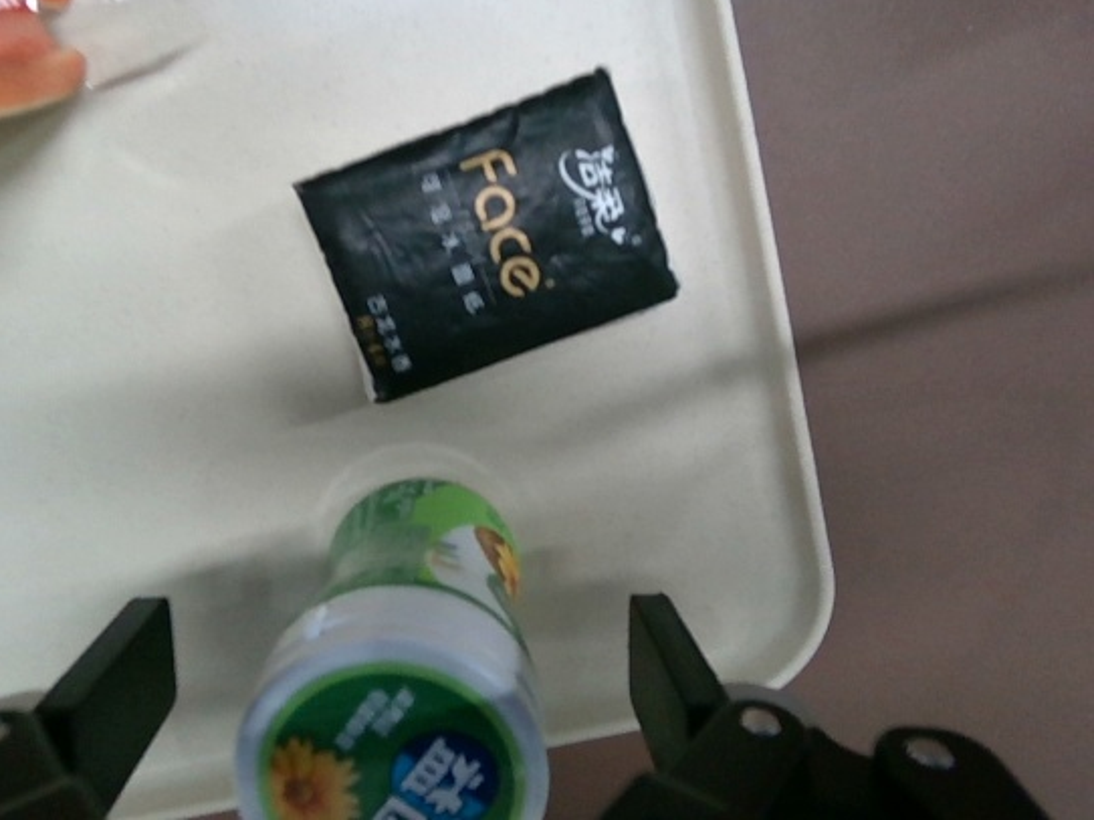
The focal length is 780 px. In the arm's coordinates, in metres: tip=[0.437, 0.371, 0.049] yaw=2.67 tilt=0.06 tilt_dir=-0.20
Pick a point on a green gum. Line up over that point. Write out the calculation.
Green gum: pixel (410, 657)
Where the gripper would land: (408, 603)
Offset right in the image ~ 0.004 m
Offset up in the image ~ 0.005 m (as if seen from straight overhead; perspective puts the point's pixel below the landing spot)
Image right, in the arm's axes = (cos(yaw), sin(yaw)) = (cos(2.67), sin(2.67)) = (-0.891, 0.454)
Image up, in the arm's axes = (-sin(yaw), cos(yaw)) = (-0.454, -0.891)
Move = offset right * image right + offset up * image up = 0.004 * (-0.891, 0.454) + 0.005 * (-0.454, -0.891) = (-0.006, -0.003) m
New position = tip + move = (0.437, 0.371) + (-0.006, -0.003) = (0.431, 0.368) m
Distance to move = sqrt((-0.006)**2 + (-0.003)**2) = 0.007 m
Lined up before moving (within 0.02 m)? 0.007 < 0.02, so yes
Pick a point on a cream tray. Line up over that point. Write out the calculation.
Cream tray: pixel (105, 376)
Where the gripper would land: (408, 603)
Offset right in the image ~ -0.086 m
Offset up in the image ~ 0.036 m
Image right, in the arm's axes = (cos(yaw), sin(yaw)) = (cos(2.67), sin(2.67)) = (-0.891, 0.454)
Image up, in the arm's axes = (-sin(yaw), cos(yaw)) = (-0.454, -0.891)
Move = offset right * image right + offset up * image up = -0.086 * (-0.891, 0.454) + 0.036 * (-0.454, -0.891) = (0.060, -0.071) m
New position = tip + move = (0.437, 0.371) + (0.060, -0.071) = (0.497, 0.300) m
Distance to move = sqrt(0.060**2 + (-0.071)**2) = 0.093 m
Lined up before moving (within 0.02 m)? 0.093 >= 0.02, so no
